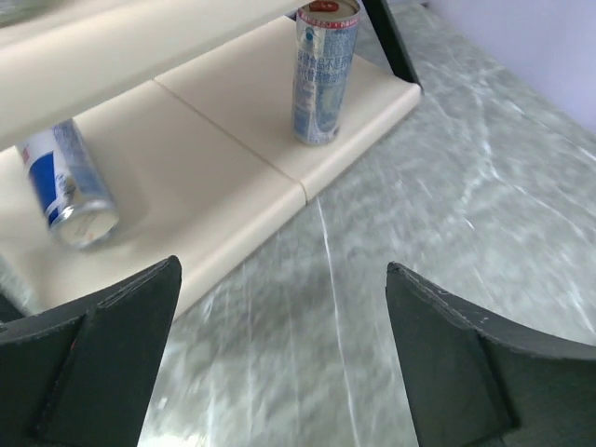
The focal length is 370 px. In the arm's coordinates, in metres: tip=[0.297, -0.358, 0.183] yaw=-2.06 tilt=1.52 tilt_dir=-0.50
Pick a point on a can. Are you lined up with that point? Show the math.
Can: at (326, 23)
Where the gripper would land if it went straight down: (267, 374)
Error right in the picture ≈ 0.027 m
Error up in the picture ≈ 0.225 m
Picture right, in the arm's axes = (cos(yaw), sin(yaw)) = (cos(-2.06), sin(-2.06)) = (-0.470, -0.883)
Picture up, in the arm's axes = (-sin(yaw), cos(yaw)) = (0.883, -0.470)
Move = error right × picture right + error up × picture up = 0.027 × (-0.470, -0.883) + 0.225 × (0.883, -0.470) = (0.186, -0.130) m
Goal = tip + move = (0.297, -0.358) + (0.186, -0.130) = (0.483, -0.488) m
Length of the move = √(0.186² + (-0.130)²) = 0.227 m
Lined up (within 0.02 m)? 0.227 ≥ 0.02, so no
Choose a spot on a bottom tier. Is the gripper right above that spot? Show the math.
Bottom tier: at (201, 196)
Where the gripper would land if it went straight down: (267, 374)
Error right in the picture ≈ -0.071 m
Error up in the picture ≈ 0.151 m
Picture right, in the arm's axes = (cos(yaw), sin(yaw)) = (cos(-2.06), sin(-2.06)) = (-0.470, -0.883)
Picture up, in the arm's axes = (-sin(yaw), cos(yaw)) = (0.883, -0.470)
Move = error right × picture right + error up × picture up = -0.071 × (-0.470, -0.883) + 0.151 × (0.883, -0.470) = (0.167, -0.008) m
Goal = tip + move = (0.297, -0.358) + (0.167, -0.008) = (0.464, -0.366) m
Length of the move = √(0.167² + (-0.008)²) = 0.167 m
Lined up (within 0.02 m)? 0.167 ≥ 0.02, so no
